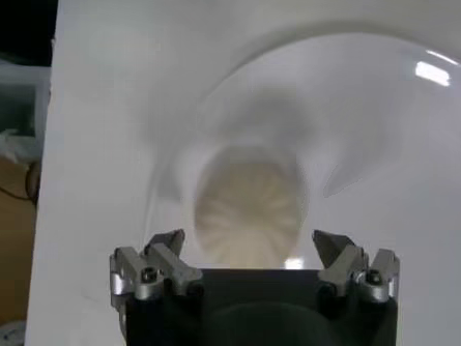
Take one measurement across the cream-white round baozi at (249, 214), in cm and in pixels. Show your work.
Real span: about 8.5 cm
Edges: (195, 214), (301, 214)
Span in the image = 301 - 195 = 106 px
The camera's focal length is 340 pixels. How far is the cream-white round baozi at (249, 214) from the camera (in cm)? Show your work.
Distance = focal length * real span / span in the image = 340 * 8.5 / 106 = 27.3 cm
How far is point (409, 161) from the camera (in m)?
0.27
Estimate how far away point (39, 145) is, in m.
0.81
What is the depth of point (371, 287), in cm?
14.6
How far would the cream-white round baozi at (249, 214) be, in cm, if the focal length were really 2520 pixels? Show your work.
Distance = focal length * real span / span in the image = 2520 * 8.5 / 106 = 202.1 cm
